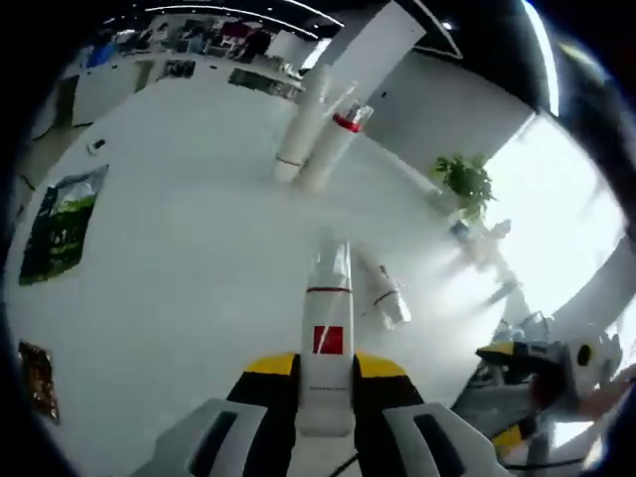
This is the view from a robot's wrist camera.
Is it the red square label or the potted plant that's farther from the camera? the potted plant
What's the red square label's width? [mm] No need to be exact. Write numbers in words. fifteen millimetres
